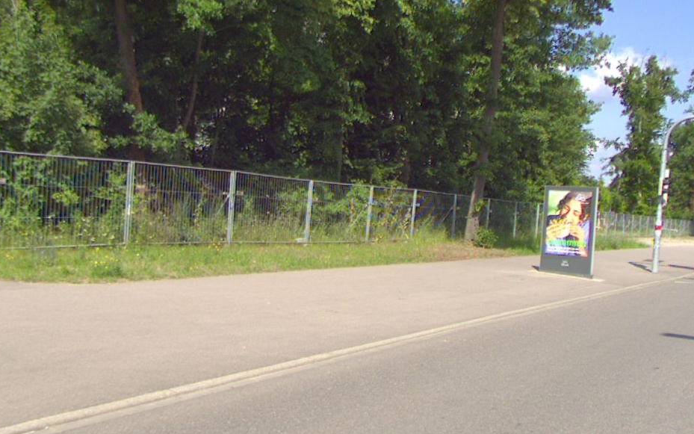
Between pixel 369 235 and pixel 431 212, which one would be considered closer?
pixel 369 235

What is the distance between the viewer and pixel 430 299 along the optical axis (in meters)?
12.9

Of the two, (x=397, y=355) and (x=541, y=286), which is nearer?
(x=397, y=355)

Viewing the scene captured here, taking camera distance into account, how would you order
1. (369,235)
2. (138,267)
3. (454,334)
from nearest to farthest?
(454,334)
(138,267)
(369,235)

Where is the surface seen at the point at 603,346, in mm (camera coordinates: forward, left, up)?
(9414, -3105, -1520)

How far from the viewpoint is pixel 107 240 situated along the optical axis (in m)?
15.8

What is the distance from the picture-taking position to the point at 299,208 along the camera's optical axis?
77.6 feet

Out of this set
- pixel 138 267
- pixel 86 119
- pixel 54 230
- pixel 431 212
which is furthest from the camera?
pixel 431 212

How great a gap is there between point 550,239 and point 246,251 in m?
8.89

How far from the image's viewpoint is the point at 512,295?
577 inches

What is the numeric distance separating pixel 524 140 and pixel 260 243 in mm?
27174

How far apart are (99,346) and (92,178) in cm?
1423

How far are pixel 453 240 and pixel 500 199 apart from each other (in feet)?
37.4

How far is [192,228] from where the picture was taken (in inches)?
723

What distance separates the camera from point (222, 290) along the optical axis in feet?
38.5

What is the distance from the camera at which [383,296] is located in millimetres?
12743

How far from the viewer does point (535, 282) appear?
17698mm

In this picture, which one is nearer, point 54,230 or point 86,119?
point 54,230

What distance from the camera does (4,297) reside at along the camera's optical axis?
30.8 feet

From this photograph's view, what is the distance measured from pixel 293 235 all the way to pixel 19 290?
40.0 feet

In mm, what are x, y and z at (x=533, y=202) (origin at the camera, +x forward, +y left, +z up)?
(41800, -10060, 755)

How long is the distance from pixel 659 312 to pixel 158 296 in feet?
28.7

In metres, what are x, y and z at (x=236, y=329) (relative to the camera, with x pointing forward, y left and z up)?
(8.61, 1.31, -1.28)
